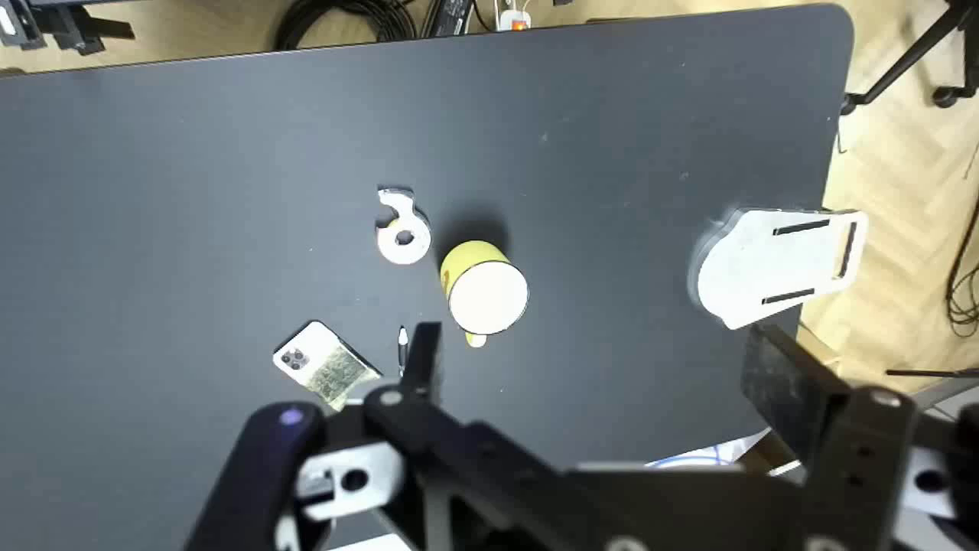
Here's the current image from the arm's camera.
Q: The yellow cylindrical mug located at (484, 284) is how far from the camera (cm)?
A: ~63.3 cm
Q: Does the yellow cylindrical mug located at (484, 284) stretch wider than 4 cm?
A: Yes
